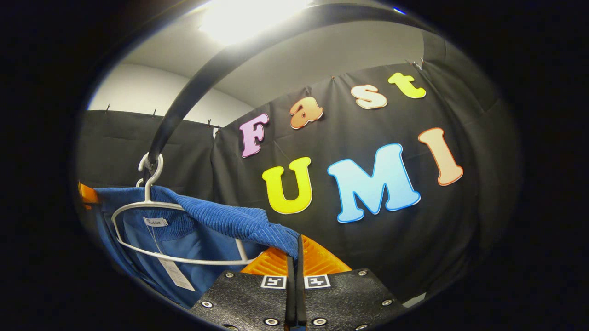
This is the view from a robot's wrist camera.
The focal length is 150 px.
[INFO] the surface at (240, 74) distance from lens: 174.2 centimetres.
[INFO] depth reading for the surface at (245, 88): 214.5 centimetres.
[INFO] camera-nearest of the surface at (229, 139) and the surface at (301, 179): The surface at (301, 179).
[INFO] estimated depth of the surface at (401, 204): 45.3 centimetres.
